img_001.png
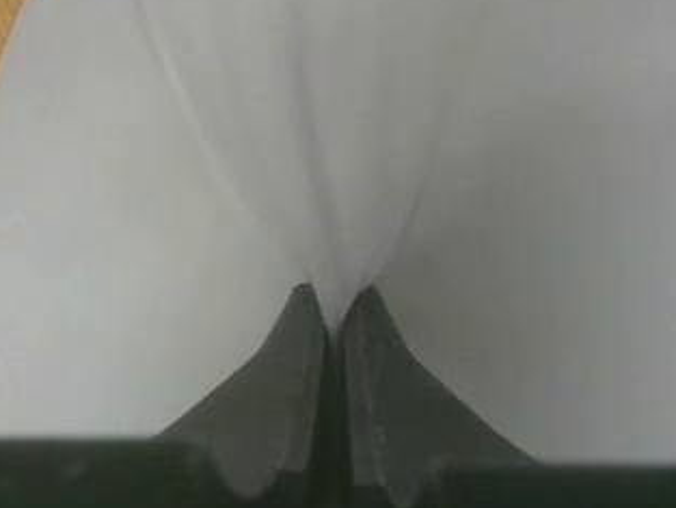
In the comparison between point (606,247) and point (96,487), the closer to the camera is point (96,487).
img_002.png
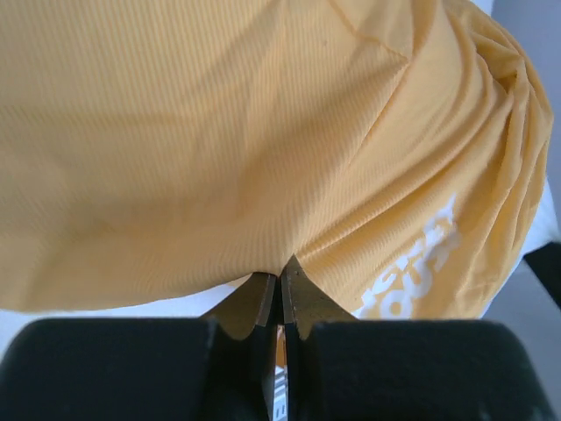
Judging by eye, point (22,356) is 0.032 m from the camera.
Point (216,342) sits 0.037 m from the camera.
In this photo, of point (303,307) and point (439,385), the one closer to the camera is point (439,385).
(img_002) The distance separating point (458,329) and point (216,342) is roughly 0.025 m.
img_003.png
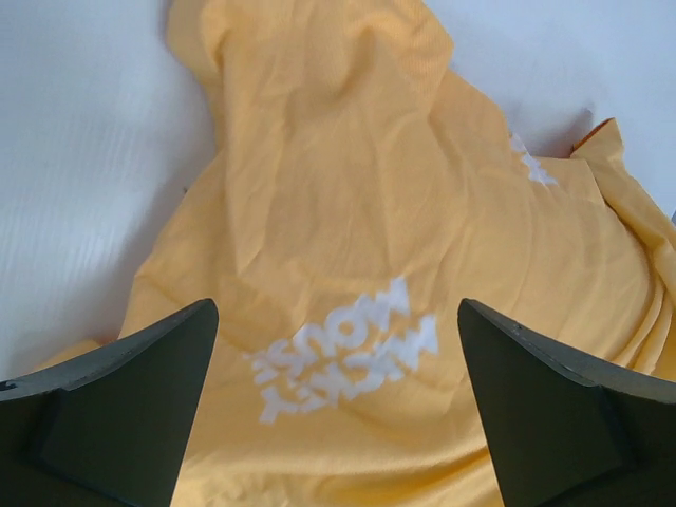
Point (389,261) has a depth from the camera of 0.235 m.
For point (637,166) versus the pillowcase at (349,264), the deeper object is point (637,166).
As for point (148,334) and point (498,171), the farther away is point (498,171).
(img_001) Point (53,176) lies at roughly 0.224 m from the camera.
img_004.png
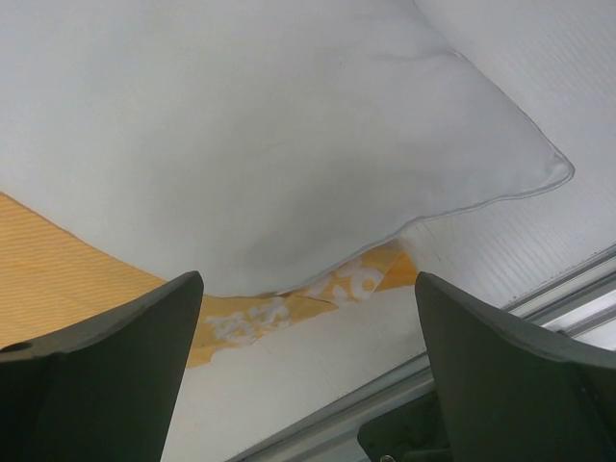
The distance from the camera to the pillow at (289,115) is 0.316 m.
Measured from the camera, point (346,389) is 0.353 m away.
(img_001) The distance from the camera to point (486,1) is 0.255 m.
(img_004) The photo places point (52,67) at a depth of 0.407 m.
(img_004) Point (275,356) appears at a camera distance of 0.372 m.
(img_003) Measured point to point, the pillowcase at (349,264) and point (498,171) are 0.133 m apart.
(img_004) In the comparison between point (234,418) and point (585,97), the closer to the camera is point (585,97).
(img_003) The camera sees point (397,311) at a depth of 0.237 m.
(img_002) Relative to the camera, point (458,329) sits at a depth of 0.033 m.
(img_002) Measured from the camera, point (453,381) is 0.030 m away.
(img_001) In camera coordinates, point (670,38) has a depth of 0.249 m.
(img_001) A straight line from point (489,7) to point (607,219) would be 0.074 m long.
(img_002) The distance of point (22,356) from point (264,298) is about 0.063 m.
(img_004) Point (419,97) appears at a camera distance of 0.281 m.
